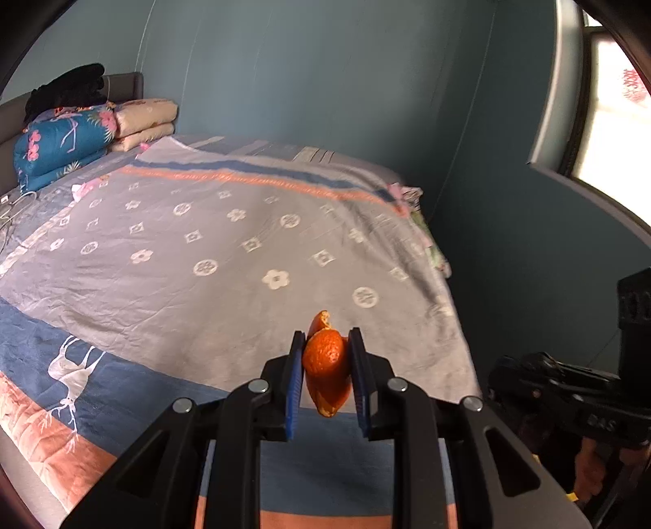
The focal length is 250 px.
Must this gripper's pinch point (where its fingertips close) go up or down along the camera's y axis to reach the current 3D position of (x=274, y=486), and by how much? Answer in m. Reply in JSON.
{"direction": "down", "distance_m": 0.169}

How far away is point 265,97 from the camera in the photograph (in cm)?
134.5

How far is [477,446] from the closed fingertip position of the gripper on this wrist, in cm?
9.4

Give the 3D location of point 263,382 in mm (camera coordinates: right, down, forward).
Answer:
(-23, 39, 84)

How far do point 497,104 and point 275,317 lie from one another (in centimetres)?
149.7

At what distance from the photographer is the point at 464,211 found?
1202mm

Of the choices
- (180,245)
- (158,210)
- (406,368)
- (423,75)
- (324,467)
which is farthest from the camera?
(423,75)

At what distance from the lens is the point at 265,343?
0.324 m

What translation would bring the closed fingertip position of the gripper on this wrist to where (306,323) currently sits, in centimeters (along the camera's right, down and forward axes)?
(-2.7, 3.5, 23.8)

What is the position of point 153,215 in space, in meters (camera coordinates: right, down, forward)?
(-0.418, -0.147, 0.489)

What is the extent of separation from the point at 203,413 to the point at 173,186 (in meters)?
0.749

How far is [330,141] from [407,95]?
0.611 m

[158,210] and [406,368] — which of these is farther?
[158,210]

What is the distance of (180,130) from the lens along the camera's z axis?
149.9 centimetres

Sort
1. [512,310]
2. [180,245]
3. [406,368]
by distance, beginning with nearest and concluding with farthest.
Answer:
[406,368] < [180,245] < [512,310]

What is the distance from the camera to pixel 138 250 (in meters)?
0.400

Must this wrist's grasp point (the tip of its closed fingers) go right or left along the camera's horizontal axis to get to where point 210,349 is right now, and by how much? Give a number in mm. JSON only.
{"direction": "left", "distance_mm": 150}

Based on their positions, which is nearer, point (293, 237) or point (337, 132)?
point (293, 237)

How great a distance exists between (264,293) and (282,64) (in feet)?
5.373

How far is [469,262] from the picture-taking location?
3.516 feet

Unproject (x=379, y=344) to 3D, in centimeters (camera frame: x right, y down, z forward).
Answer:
(8.1, 10.2, 36.1)

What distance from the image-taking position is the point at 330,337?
4.36 inches

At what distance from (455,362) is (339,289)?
23.7cm

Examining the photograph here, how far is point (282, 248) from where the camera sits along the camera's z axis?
1.632 feet

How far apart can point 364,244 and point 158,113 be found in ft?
5.693

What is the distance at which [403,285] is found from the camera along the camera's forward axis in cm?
48.4

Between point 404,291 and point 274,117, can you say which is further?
point 274,117
